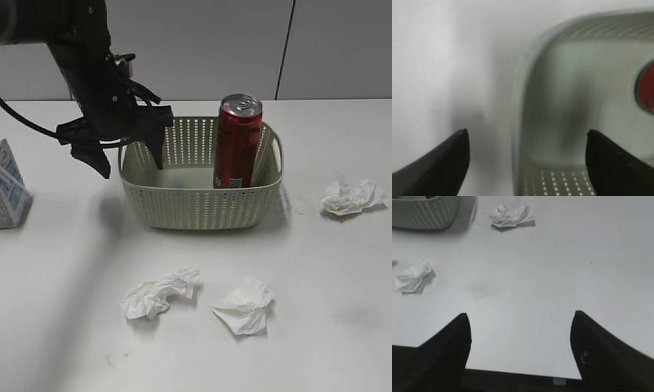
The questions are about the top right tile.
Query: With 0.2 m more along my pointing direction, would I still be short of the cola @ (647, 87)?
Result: no
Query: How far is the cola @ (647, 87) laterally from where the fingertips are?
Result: 4.1 in right.
